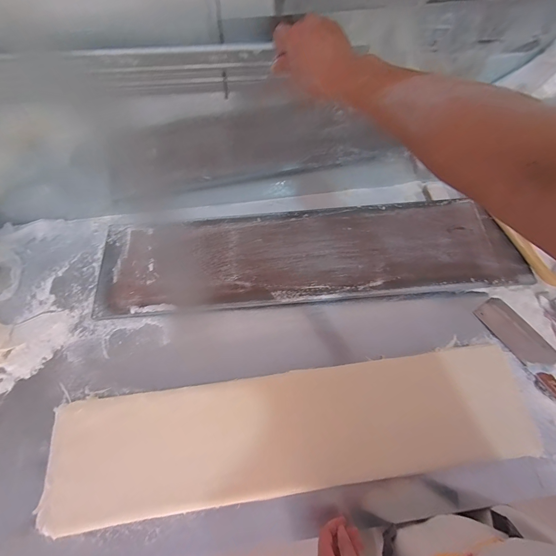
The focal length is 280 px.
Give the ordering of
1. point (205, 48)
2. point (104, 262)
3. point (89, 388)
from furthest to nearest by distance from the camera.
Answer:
point (104, 262), point (89, 388), point (205, 48)

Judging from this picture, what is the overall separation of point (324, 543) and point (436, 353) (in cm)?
43.3

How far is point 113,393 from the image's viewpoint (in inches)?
24.79

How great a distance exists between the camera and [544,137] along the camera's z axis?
0.736ft

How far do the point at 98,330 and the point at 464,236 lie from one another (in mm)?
977

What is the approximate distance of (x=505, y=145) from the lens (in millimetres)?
244

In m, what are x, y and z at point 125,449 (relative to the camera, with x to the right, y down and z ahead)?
(-0.316, 0.354, 0.582)

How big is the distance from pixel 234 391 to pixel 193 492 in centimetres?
19.8

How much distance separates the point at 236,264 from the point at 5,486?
645 mm

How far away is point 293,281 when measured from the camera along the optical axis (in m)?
0.72

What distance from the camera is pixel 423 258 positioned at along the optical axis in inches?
29.59

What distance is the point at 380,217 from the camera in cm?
79.4

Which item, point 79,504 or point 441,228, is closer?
point 79,504

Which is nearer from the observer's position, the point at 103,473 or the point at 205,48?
the point at 205,48

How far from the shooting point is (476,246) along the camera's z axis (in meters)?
0.75

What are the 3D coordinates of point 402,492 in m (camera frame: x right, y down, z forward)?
(0.280, 0.483, 0.634)

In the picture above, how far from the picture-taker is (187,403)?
0.61 metres

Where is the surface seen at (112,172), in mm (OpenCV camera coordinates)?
(-514, -326, 872)

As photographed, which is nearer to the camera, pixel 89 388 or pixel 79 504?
pixel 79 504

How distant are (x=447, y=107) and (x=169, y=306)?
0.66m

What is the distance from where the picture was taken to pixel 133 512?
0.54m

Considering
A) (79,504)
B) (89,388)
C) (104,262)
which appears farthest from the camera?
(104,262)

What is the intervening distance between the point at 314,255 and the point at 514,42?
1.881 ft
